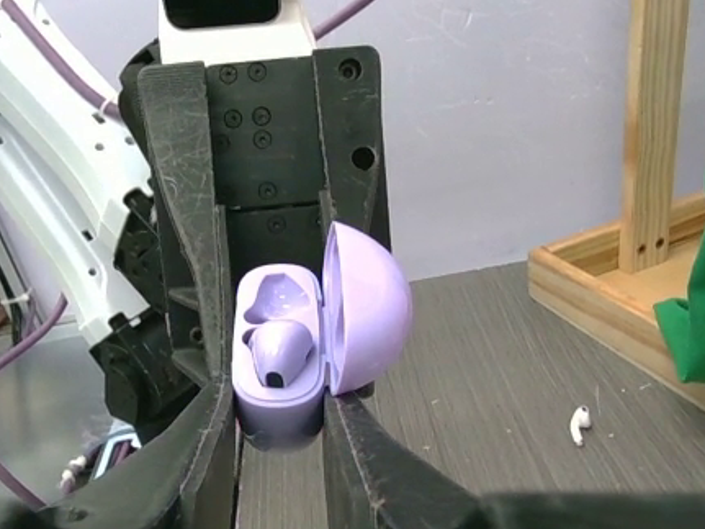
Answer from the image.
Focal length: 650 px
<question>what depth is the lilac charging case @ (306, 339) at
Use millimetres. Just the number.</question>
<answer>139</answer>
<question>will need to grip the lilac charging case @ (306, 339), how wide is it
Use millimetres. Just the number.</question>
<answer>43</answer>
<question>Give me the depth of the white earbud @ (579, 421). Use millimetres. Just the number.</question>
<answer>485</answer>
